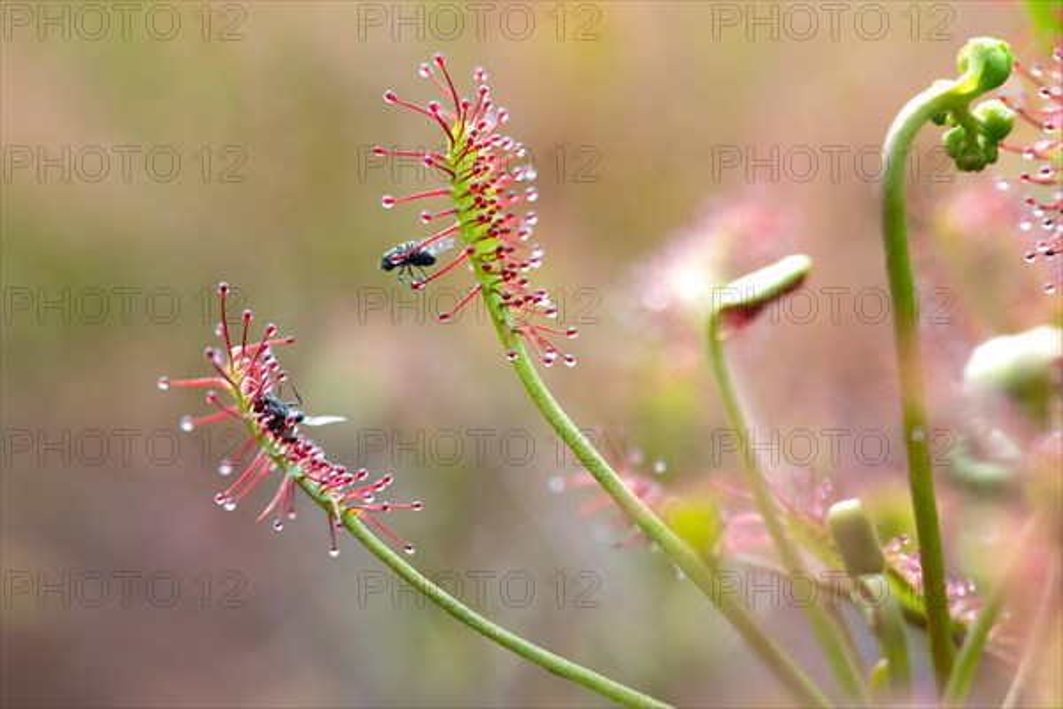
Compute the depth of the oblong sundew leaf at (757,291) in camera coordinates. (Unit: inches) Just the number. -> 3.9
